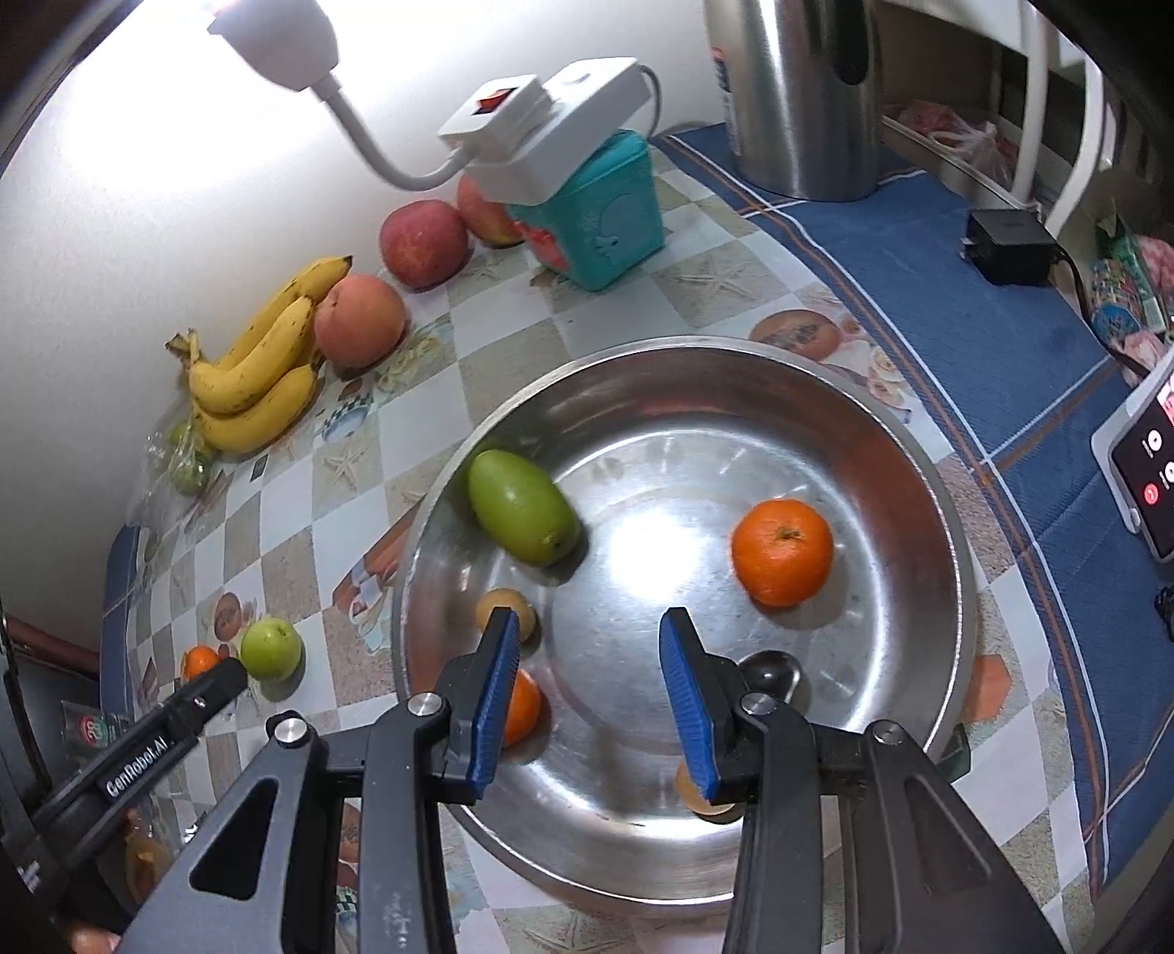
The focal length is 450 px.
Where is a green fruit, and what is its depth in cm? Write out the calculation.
Pixel: (519, 505)
Edge pixels: (473, 461), (566, 553)
Span in pixels = √((566 - 473)² + (553 - 461)²) = 131 px
True span ≈ 5.8 cm
Depth = focal length × true span / span in pixels = 450 × 5.8 / 131 = 19.9 cm
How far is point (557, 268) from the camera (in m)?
0.264
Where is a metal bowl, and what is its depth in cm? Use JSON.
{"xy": [662, 439], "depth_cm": 20.8}
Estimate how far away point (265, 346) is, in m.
0.277
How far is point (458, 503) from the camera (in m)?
0.204
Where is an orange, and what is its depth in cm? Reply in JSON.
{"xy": [780, 548], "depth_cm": 14.4}
